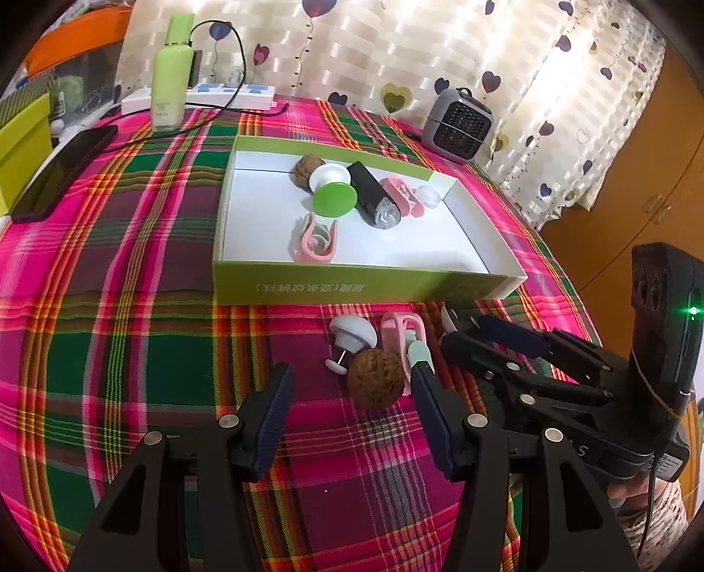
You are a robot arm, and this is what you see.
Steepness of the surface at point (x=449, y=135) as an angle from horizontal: 86°
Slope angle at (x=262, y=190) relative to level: 2°
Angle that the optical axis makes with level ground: 48°
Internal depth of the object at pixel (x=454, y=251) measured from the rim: 0.035 meters
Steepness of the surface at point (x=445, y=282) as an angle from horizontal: 89°
